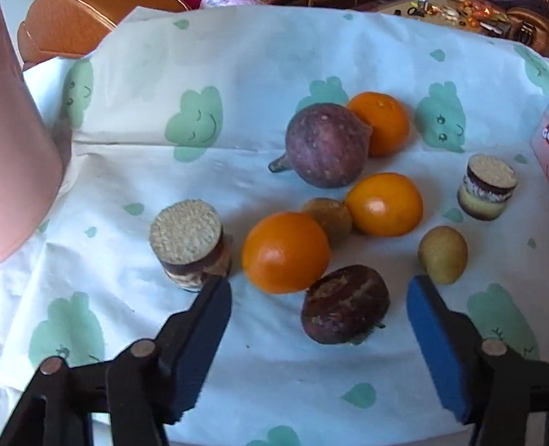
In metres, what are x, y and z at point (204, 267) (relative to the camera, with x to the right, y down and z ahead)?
(-0.031, 0.019, 0.143)

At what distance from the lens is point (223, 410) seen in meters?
0.122

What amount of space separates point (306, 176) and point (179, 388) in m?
0.136

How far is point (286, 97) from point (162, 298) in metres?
0.163

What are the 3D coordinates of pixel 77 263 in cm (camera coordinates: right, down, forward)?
(-11.1, 2.4, 16.5)

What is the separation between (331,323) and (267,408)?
47 millimetres

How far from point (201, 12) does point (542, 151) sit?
31.0 centimetres

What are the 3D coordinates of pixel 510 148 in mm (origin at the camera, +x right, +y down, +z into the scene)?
(194, -60, 223)

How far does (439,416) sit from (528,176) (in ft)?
0.634

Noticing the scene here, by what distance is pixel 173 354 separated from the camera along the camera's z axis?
0.076 meters

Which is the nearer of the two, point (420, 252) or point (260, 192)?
point (420, 252)

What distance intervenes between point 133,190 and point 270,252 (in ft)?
0.369

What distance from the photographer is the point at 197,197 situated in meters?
0.199

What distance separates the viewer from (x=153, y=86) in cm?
23.3

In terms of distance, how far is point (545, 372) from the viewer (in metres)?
0.056

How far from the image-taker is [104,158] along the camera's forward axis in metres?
0.221

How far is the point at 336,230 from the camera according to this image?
16.3cm

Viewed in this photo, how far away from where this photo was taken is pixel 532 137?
0.222 meters

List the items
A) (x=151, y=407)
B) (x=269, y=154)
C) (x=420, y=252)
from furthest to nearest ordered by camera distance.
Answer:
(x=269, y=154)
(x=420, y=252)
(x=151, y=407)

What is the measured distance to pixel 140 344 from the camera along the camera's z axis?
7.9 cm

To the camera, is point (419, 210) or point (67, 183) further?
point (67, 183)

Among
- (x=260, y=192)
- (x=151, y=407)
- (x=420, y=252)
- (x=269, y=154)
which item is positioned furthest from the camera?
(x=269, y=154)
